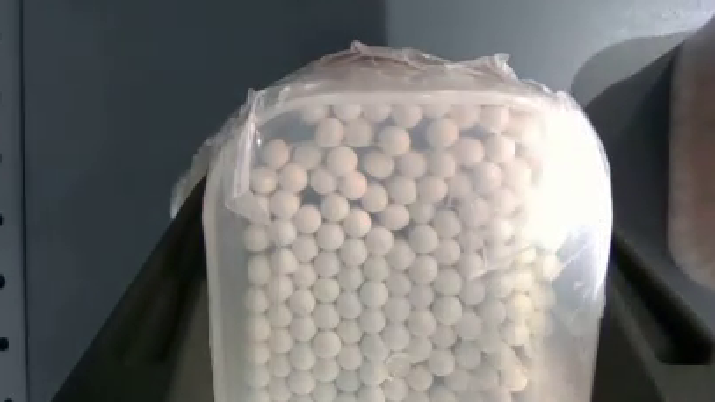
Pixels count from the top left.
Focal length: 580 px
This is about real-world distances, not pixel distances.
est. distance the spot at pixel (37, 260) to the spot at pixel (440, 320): 0.20m.
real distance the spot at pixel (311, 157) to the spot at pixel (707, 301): 0.16m.
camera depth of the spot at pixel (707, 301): 0.19m.
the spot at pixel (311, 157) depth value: 0.09m.
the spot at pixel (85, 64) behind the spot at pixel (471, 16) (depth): 0.04m.
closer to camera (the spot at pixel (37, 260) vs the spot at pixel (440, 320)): The spot at pixel (440, 320).
